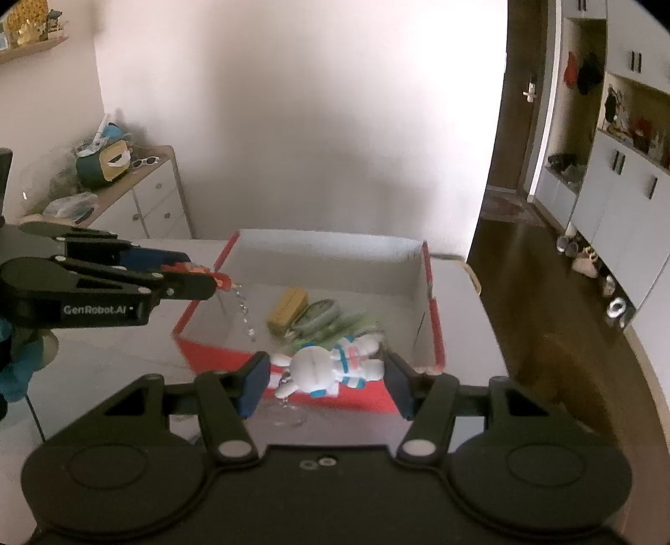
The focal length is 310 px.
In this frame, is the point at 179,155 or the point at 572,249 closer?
the point at 179,155

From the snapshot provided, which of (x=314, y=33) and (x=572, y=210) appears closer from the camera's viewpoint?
(x=314, y=33)

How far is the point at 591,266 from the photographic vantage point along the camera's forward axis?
1.533m

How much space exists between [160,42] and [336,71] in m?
0.683

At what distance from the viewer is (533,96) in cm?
183.2

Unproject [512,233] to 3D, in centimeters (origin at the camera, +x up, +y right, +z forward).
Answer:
(38.6, 135.8, 198.5)

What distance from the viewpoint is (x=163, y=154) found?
3.426 feet

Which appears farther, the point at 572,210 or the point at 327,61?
the point at 572,210

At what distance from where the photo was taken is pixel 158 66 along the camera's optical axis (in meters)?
0.829

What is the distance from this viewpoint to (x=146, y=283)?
0.467 feet

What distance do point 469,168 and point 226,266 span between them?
39.55 inches

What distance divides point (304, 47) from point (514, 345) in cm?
150.9

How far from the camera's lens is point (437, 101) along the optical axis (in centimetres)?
88.0

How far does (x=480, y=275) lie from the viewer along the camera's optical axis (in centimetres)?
165.9

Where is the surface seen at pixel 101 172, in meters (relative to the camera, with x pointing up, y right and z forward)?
(0.383, -0.767, 0.799)

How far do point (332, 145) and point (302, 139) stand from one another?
0.109 meters

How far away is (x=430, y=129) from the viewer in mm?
955
